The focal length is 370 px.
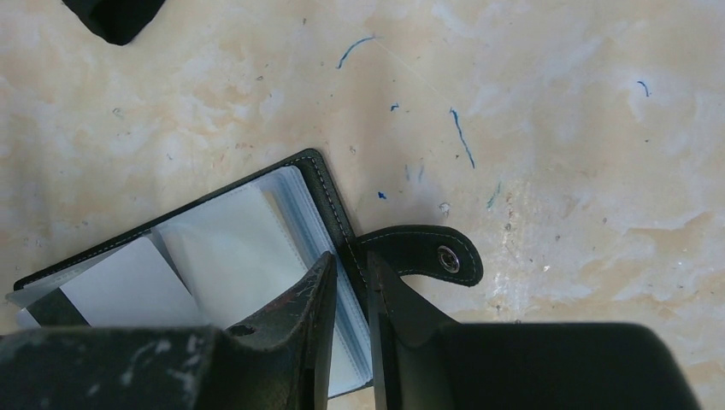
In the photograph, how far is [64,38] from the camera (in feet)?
0.531

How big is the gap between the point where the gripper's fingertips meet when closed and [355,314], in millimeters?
24

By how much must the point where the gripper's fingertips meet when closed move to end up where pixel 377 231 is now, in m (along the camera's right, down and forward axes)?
(0.010, -0.011, 0.004)

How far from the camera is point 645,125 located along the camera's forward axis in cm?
13.5

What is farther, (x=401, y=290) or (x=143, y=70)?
(x=143, y=70)

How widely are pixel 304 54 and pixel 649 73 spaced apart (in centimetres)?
12.9

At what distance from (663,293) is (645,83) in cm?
8.1

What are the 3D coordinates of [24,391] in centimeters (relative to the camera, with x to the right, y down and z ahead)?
(-2.8, 1.5, 3.0)

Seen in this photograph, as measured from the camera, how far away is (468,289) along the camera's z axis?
15.3 cm

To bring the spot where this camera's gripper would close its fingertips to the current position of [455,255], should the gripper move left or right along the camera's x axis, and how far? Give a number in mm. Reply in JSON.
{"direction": "right", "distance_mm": 41}

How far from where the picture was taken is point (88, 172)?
169 mm

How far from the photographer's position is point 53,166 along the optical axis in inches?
6.75

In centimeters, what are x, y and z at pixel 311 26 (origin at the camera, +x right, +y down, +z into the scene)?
(-2.0, -7.2, 14.6)

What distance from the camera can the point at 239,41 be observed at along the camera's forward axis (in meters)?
0.151

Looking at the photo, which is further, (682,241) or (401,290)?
(682,241)

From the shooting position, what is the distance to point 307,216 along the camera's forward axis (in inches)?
6.00

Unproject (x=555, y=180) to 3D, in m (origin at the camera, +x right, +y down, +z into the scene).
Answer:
(0.074, -0.010, 0.142)

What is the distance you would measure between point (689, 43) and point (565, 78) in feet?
0.138

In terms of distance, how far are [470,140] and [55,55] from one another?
7.30 inches

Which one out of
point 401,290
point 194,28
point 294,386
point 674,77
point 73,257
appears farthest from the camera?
point 73,257

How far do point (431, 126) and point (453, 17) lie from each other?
41 millimetres

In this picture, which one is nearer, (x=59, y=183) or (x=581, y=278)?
(x=581, y=278)

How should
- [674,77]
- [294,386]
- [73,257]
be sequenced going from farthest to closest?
1. [73,257]
2. [674,77]
3. [294,386]

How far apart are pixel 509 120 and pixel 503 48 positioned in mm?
27

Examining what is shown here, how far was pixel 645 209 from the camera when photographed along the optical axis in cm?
13.9

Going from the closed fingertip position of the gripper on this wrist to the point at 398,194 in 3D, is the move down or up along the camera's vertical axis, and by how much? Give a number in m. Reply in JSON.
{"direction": "up", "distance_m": 0.026}

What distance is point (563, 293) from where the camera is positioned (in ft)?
0.484
